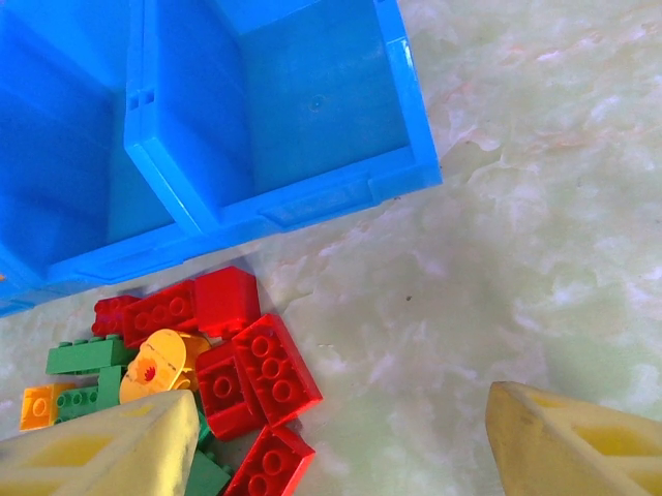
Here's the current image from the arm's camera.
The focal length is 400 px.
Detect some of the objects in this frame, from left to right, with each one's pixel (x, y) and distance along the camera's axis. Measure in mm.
- yellow toy piece: [39, 409], 311 mm
- green toy brick: [73, 403], 295 mm
- green toy brick: [80, 357], 297 mm
- red toy brick: [108, 321], 308 mm
- green toy brick: [110, 378], 282 mm
- blue plastic bin: [140, 137], 224 mm
- yellow toy piece: [166, 361], 271 mm
- red toy brick: [172, 307], 295 mm
- red toy brick: [227, 300], 270 mm
- red toy brick: [232, 409], 255 mm
- red toy brick: [278, 460], 240 mm
- red toy brick: [283, 385], 252 mm

